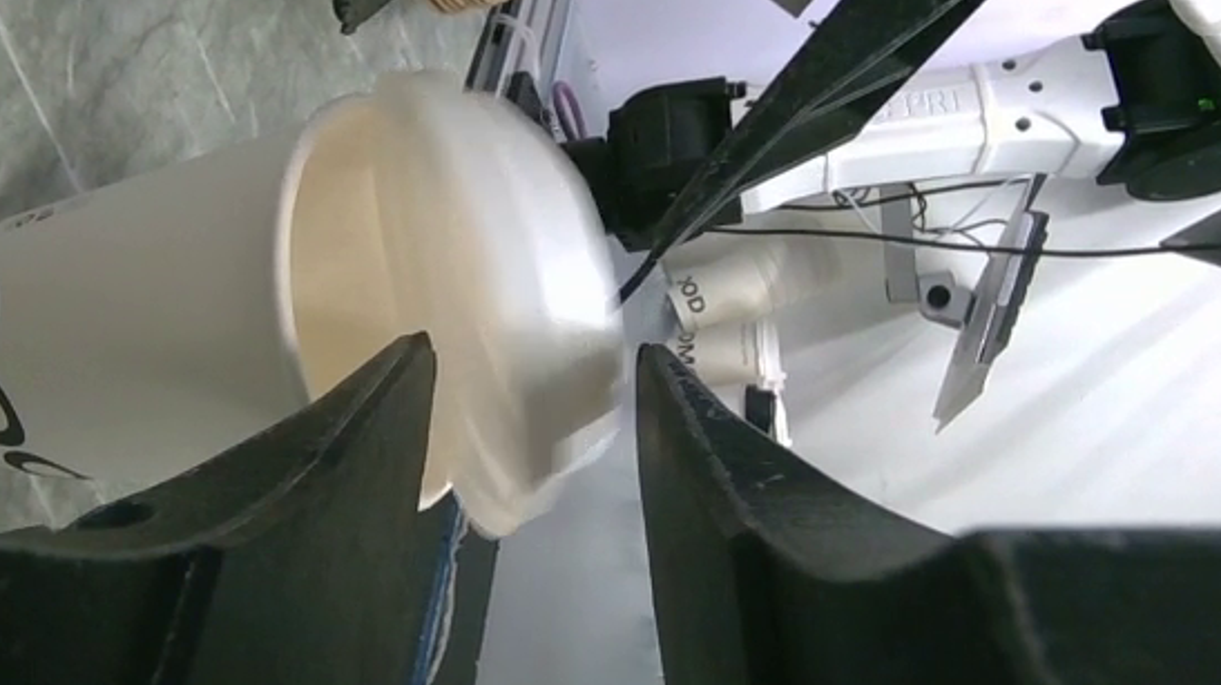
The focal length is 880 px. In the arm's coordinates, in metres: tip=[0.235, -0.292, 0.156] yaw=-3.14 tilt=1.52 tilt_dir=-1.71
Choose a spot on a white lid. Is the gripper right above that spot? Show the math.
White lid: pixel (496, 248)
Going straight down, the gripper lands at: (51, 426)
Gap right in the picture ~ -0.012 m (measured in the arm's xy plane; from this camera angle, the point appears right of the landing spot)
Gap up in the picture ~ 0.016 m
Picture right, in the arm's axes = (cos(yaw), sin(yaw)) = (cos(-3.14), sin(-3.14)) = (-1.000, -0.002)
Picture up, in the arm's axes = (-sin(yaw), cos(yaw)) = (0.002, -1.000)
Move = gap right * picture right + gap up * picture up = -0.012 * (-1.000, -0.002) + 0.016 * (0.002, -1.000) = (0.012, -0.016) m
Target = tip + move = (0.235, -0.292) + (0.012, -0.016) = (0.247, -0.308) m
Length of the move = sqrt(0.012**2 + (-0.016)**2) = 0.02000 m
Lined up (within 0.02 m)? 0.02000 >= 0.02, so no
